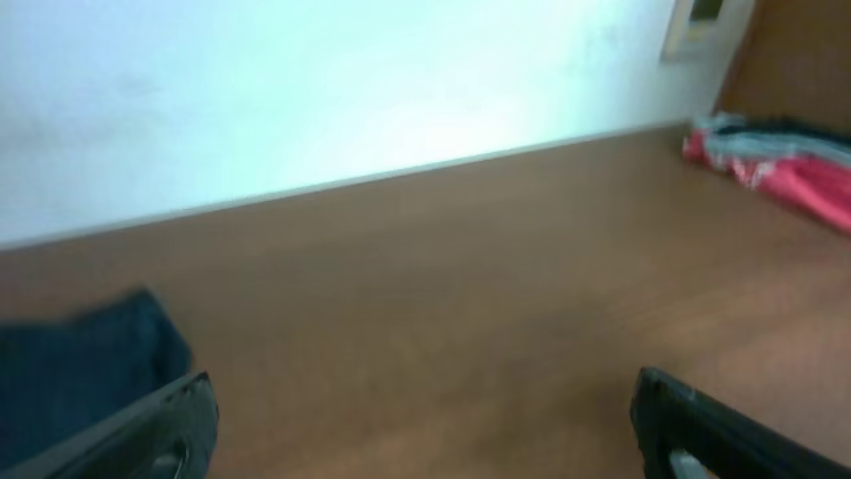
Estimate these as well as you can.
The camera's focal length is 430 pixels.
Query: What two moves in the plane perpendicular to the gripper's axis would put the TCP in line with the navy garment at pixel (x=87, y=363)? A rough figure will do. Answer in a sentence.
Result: The sideways and vertical offset from the gripper's axis to the navy garment at pixel (x=87, y=363) is 26cm left and 16cm down.
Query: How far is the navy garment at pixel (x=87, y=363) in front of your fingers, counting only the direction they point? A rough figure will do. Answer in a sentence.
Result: Counting only the direction the gripper points, the navy garment at pixel (x=87, y=363) is ahead of the jaw tips by 18cm.
